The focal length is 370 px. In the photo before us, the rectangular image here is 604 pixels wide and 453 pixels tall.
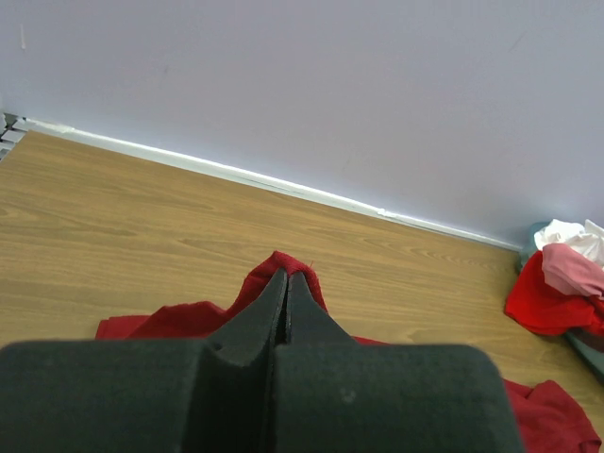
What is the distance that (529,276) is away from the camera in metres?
0.621

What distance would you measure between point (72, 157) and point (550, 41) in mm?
675

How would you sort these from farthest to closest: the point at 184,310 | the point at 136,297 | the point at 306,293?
1. the point at 136,297
2. the point at 184,310
3. the point at 306,293

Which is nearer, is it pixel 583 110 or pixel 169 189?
pixel 169 189

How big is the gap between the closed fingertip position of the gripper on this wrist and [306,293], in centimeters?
3.5

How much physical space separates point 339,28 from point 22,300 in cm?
47.5

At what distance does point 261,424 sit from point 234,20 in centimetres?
50.8

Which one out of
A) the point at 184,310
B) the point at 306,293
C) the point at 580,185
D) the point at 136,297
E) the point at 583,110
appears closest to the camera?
the point at 306,293

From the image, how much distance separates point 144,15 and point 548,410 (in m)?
0.713

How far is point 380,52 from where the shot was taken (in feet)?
1.640

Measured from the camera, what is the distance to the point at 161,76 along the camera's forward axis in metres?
0.509

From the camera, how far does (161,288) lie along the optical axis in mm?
418

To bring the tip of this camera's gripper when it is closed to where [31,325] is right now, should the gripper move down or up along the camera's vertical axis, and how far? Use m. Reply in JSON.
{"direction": "down", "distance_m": 0.070}

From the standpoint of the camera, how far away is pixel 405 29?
18.94 inches

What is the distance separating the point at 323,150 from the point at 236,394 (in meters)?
0.578

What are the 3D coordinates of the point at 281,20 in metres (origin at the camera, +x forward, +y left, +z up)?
(0.466, 0.029, 0.268)

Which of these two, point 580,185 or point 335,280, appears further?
point 580,185

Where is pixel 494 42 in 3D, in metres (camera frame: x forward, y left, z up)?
(0.497, -0.259, 0.256)

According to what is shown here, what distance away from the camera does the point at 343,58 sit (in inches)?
19.79

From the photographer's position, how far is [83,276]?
1.292 ft

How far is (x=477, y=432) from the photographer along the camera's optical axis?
28 mm

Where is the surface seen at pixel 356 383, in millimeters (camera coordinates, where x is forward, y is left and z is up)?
(31, -4, -13)

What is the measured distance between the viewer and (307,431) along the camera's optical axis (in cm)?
2.9

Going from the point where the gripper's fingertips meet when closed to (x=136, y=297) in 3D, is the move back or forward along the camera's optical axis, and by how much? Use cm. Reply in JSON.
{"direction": "forward", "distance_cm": 25.0}

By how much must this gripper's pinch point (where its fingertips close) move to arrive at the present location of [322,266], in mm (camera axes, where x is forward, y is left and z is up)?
(384, -32, -32)

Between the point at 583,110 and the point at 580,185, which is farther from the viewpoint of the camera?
the point at 580,185
